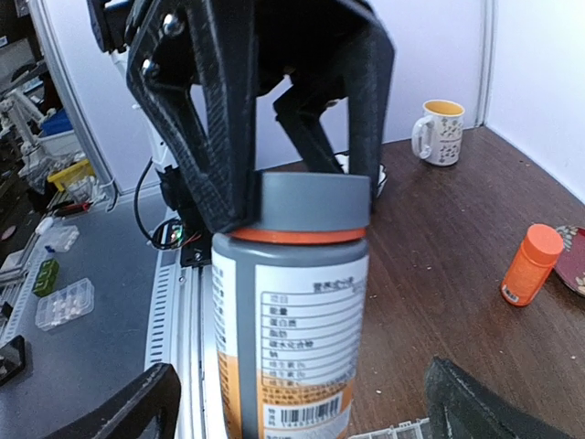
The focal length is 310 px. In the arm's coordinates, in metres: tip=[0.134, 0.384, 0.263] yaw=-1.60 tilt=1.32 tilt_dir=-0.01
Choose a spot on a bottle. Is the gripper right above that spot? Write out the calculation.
Bottle: pixel (541, 247)
Spot straight below the gripper: (302, 383)
Error right in the picture ≈ 0.264 m
Error up in the picture ≈ 0.156 m
Picture right, in the arm's axes = (cos(yaw), sin(yaw)) = (cos(-1.60), sin(-1.60)) = (-0.029, -1.000)
Picture up, in the arm's axes = (-sin(yaw), cos(yaw)) = (1.000, -0.029)
Move = error right × picture right + error up × picture up = 0.264 × (-0.029, -1.000) + 0.156 × (1.000, -0.029) = (0.148, -0.269) m
Goal = tip + move = (0.134, 0.384) + (0.148, -0.269) = (0.282, 0.115) m
Length of the move = √(0.148² + (-0.269)²) = 0.307 m
Lined up (within 0.02 m)? 0.307 ≥ 0.02, so no
